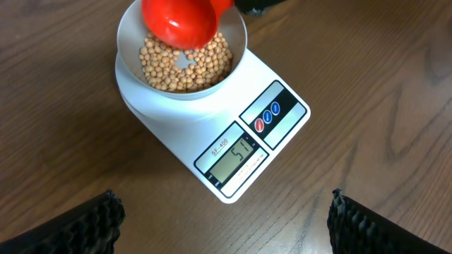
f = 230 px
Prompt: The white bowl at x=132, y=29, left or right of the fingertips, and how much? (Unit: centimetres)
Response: Roughly 9.5 cm to the left.

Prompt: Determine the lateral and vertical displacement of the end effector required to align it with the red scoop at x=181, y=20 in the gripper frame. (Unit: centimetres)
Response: The sideways and vertical offset from the gripper's axis to the red scoop at x=181, y=20 is 4.2 cm to the left and 6.8 cm up.

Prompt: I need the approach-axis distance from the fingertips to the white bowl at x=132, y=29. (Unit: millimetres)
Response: 177 mm.

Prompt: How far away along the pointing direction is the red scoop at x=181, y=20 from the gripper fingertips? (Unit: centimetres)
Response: 15.4 cm forward.

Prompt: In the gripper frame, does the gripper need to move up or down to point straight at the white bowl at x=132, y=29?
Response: In the tool frame, the vertical direction toward the white bowl at x=132, y=29 is up.

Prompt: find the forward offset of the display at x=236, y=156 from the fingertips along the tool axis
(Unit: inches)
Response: 5.6 in forward.

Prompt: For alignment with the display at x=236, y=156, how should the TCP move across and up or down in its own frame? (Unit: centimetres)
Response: The sideways and vertical offset from the gripper's axis to the display at x=236, y=156 is 0.9 cm to the right and 6.8 cm down.

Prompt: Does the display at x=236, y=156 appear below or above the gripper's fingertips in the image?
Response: In the image, the display at x=236, y=156 is above the gripper's fingertips.

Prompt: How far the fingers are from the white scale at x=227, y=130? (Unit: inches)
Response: It's 6.5 in.

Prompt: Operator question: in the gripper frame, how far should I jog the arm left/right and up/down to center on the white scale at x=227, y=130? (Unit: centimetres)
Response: Shift 0.1 cm to the left and 4.4 cm down.

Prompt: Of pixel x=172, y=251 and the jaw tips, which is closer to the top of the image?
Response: The jaw tips are nearer the top of the image than pixel x=172, y=251.

